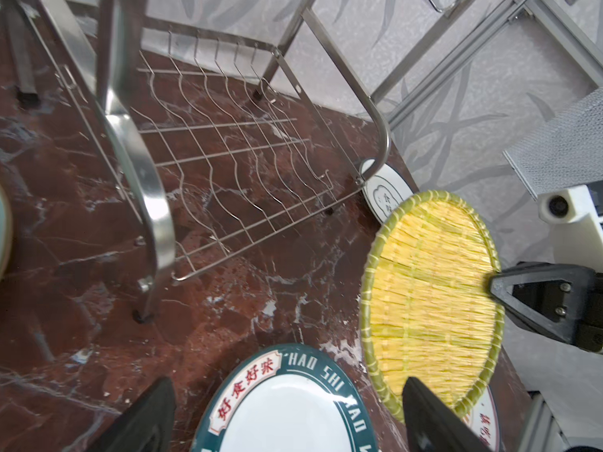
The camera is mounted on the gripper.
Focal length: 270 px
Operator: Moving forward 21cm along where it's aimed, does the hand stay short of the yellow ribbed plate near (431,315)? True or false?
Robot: False
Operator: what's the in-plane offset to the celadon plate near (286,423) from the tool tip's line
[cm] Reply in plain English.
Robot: To line the gripper up with the celadon plate near (286,423), it should move 0.3cm left and 18.5cm down.
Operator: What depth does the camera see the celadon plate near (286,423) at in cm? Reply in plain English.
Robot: Along the camera's viewing axis, the celadon plate near (286,423) is 26.8cm out.
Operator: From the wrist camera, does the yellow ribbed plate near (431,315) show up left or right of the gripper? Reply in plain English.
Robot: With the gripper as reference, the yellow ribbed plate near (431,315) sits to the right.
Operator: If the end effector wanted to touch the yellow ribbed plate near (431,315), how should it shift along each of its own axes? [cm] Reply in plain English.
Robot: Measured from the fingertips in the gripper's frame, the yellow ribbed plate near (431,315) lies 12.2cm right, 7.1cm down and 11.8cm forward.
